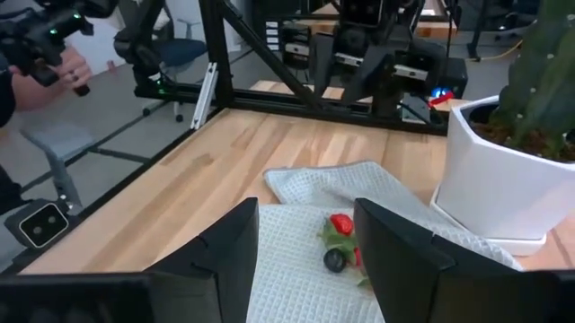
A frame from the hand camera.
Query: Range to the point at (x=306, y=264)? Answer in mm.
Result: It's roughly 329 mm from the lens.
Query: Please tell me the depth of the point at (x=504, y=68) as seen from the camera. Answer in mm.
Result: 3063 mm.
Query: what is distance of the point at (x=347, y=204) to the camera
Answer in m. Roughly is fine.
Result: Looks like 0.39 m.
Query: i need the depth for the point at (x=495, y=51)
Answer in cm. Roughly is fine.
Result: The point at (x=495, y=51) sits about 347 cm away.
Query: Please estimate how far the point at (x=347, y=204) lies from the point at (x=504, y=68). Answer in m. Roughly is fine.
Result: approx 3.64 m
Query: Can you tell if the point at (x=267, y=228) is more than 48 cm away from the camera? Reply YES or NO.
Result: NO.
